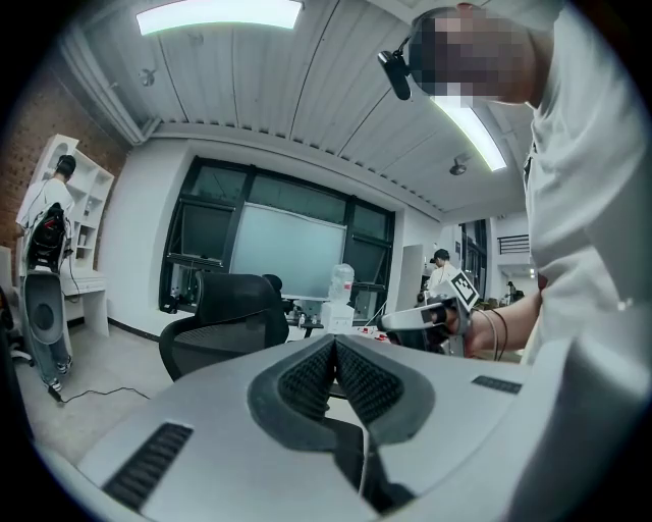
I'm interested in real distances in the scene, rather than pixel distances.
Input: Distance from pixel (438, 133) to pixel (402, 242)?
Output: Around 1.75 m, point to point.
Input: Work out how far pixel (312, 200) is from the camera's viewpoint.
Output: Somewhere near 2.45 m.
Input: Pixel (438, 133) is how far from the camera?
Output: About 1.21 m from the camera.
